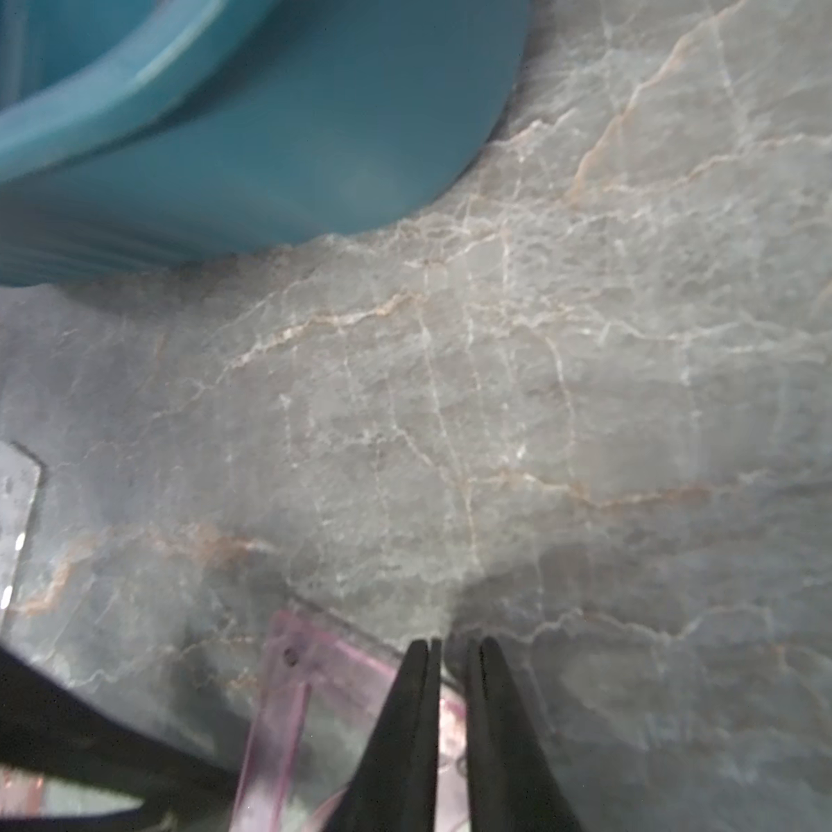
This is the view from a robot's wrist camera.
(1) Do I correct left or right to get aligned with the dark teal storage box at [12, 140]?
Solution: left
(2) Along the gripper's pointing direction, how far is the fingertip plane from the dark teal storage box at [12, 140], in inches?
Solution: 0.4 inches
